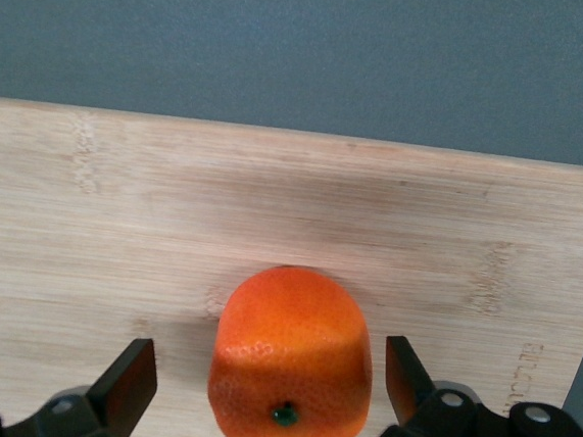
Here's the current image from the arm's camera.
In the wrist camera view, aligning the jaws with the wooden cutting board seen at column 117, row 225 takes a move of 6.9 cm left and 5.6 cm up.
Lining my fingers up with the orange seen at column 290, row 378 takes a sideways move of 0.8 cm right.
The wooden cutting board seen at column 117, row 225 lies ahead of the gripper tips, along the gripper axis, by 1.5 cm.
